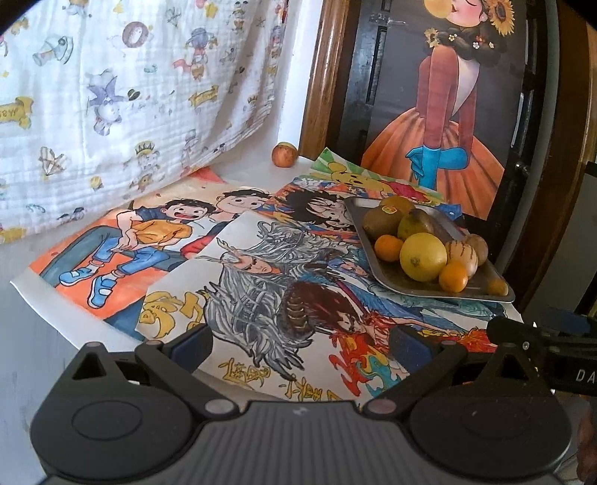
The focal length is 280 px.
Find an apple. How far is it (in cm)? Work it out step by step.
Position in the image: (284, 154)
Edge pixels: (271, 155), (298, 155)
Apparent span = 298 - 271 = 27 px
True span ≈ 6.9 cm
Depth = focal length * true span / apparent span = 280 * 6.9 / 27 = 71.6 cm
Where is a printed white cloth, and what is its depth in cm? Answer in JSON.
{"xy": [119, 98], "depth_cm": 21.5}
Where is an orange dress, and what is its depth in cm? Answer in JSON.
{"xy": [471, 187], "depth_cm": 92.3}
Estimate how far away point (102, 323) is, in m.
0.163
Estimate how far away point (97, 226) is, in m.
0.266
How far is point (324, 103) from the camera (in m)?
0.688
